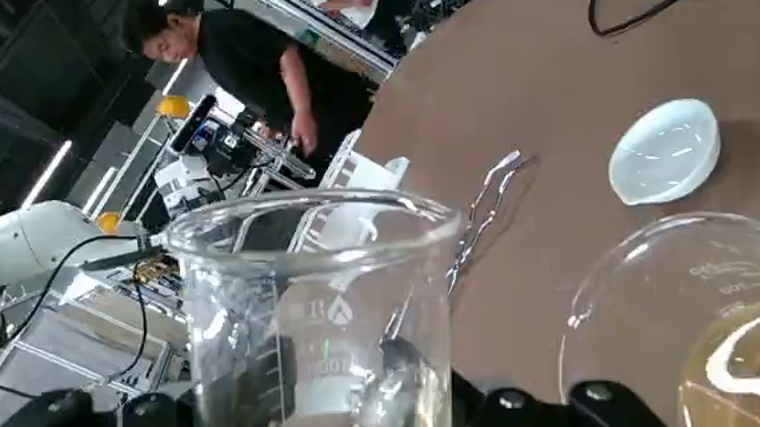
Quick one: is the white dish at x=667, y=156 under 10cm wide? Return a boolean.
True
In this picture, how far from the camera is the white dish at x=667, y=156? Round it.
29cm
